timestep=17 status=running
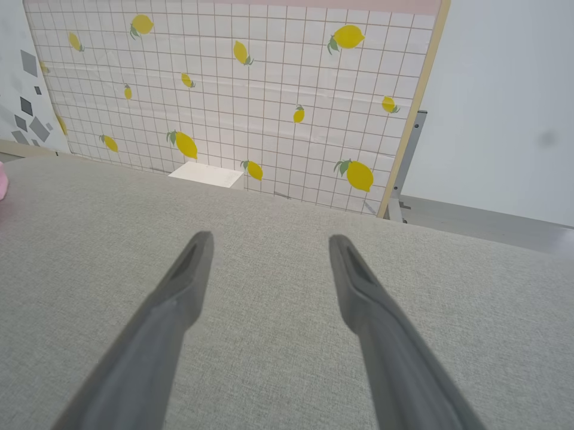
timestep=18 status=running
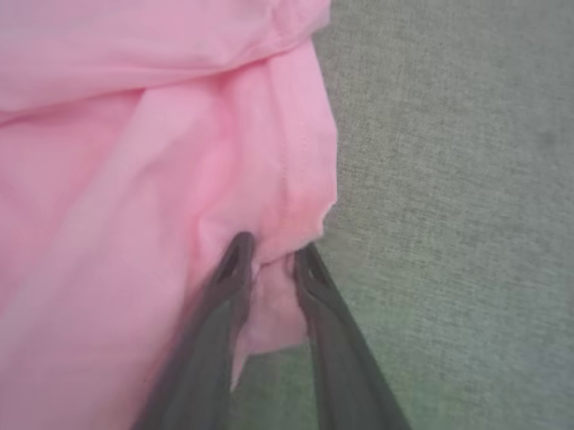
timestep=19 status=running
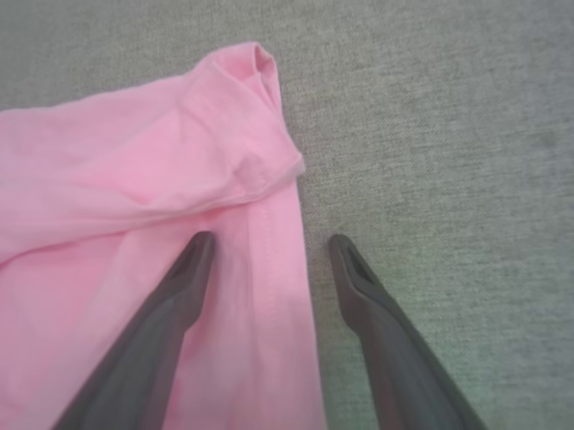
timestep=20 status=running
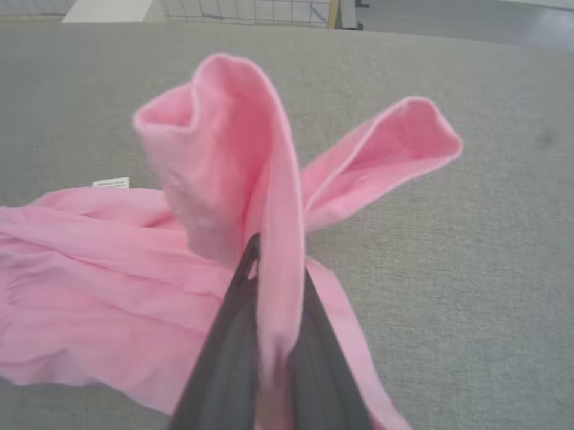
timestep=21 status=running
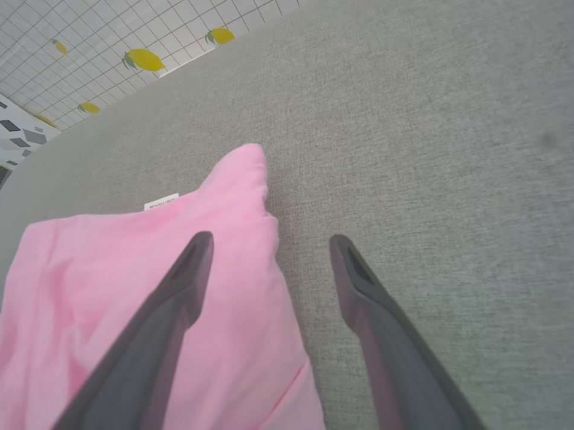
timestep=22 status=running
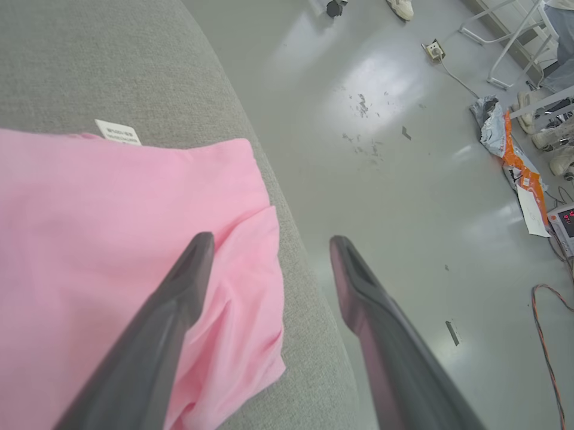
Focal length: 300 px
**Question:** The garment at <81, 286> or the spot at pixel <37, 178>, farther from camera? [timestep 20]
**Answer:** the spot at pixel <37, 178>

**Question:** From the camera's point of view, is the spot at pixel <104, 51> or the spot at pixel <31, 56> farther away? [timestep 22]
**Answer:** the spot at pixel <104, 51>

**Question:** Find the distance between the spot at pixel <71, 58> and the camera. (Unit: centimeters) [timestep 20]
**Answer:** 29.8 cm

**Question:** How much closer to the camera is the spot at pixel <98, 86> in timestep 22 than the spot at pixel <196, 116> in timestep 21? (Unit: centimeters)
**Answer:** 7.7 cm

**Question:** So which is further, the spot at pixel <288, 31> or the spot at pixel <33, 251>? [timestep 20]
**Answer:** the spot at pixel <288, 31>

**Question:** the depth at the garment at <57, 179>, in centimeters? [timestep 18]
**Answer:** 8.6 cm

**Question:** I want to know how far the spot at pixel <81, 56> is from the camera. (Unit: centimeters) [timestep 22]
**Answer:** 19.3 cm

